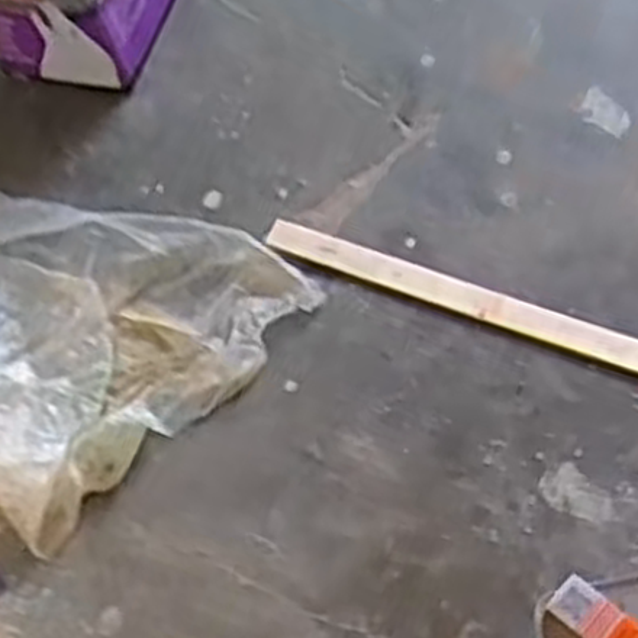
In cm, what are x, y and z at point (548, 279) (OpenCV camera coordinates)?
(30.4, -5.3, 147.6)

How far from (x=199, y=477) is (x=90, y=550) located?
0.16 meters

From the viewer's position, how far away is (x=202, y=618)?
1350mm

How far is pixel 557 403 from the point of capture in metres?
1.39

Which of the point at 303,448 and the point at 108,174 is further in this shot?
the point at 108,174

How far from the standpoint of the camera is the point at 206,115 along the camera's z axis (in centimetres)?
169.5

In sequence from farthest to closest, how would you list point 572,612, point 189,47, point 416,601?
point 189,47, point 416,601, point 572,612

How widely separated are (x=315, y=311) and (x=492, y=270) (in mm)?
243

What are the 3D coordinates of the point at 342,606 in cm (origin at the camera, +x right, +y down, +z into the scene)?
(2.9, 34.4, 133.7)

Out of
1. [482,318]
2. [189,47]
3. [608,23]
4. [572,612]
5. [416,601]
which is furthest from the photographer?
[189,47]

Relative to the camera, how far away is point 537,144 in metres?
1.58

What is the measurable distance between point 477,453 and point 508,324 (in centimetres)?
17.9

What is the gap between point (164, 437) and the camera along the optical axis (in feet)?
4.82

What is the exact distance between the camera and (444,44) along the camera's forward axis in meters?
1.70

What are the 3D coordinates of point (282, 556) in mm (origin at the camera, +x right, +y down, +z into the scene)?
(-44, 289, 1374)

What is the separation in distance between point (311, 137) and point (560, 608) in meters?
0.92

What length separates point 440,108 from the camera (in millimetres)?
1651

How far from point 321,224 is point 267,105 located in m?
0.23

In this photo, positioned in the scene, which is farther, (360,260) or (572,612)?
(360,260)

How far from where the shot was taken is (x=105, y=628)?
135.1 centimetres

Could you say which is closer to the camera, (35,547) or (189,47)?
(35,547)

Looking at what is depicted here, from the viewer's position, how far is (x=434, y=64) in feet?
5.50

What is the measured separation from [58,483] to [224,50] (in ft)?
2.33
